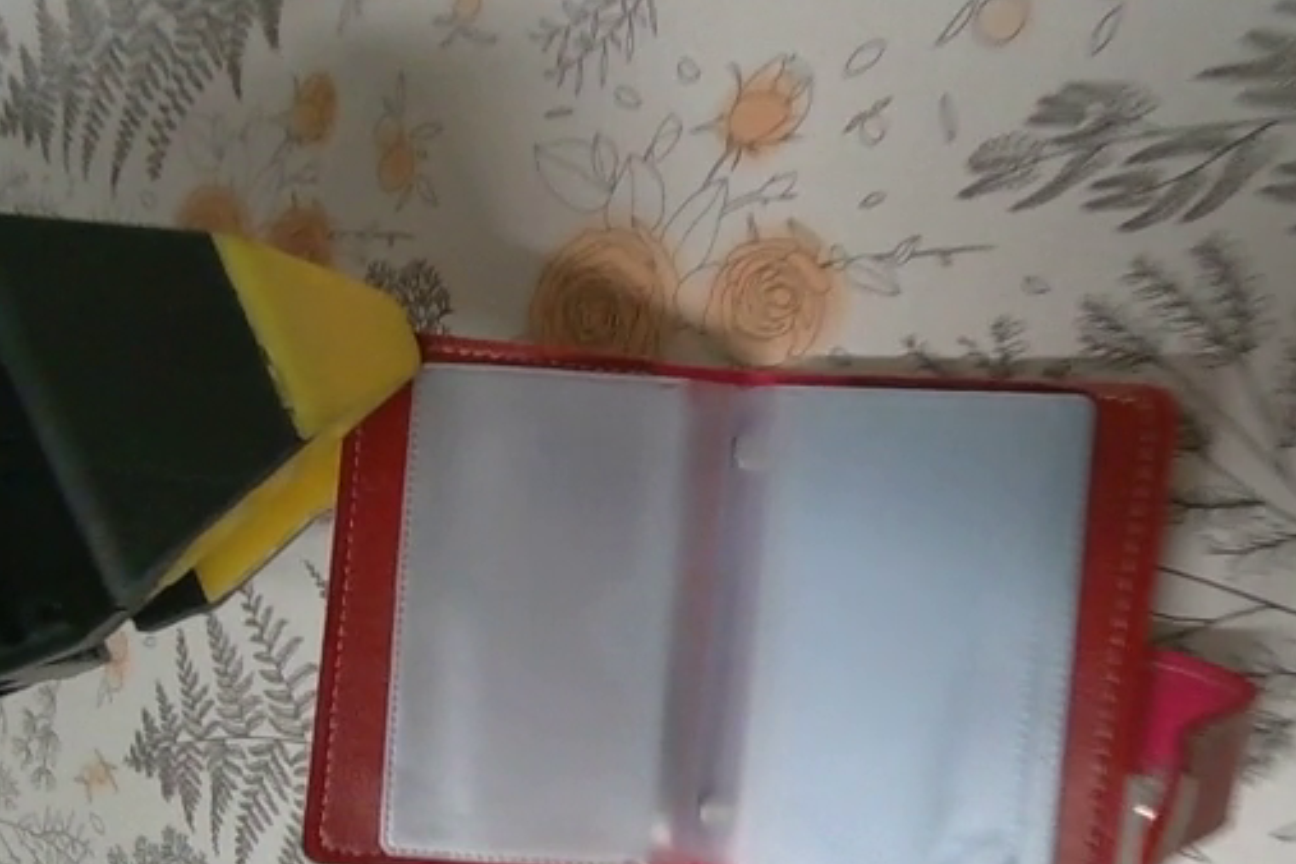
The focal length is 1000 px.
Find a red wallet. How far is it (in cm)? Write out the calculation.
Location: (525, 517)
Endpoints: (329, 617), (1235, 675)
Apparent size = √((1235 − 329)² + (675 − 617)²) = 908 px
True size ≈ 15.8 cm
Depth = focal length × true size ÷ apparent size = 1000 × 15.8 ÷ 908 = 17.4 cm
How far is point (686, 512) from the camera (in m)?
0.196
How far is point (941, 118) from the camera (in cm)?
18.2
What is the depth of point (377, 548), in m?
0.190
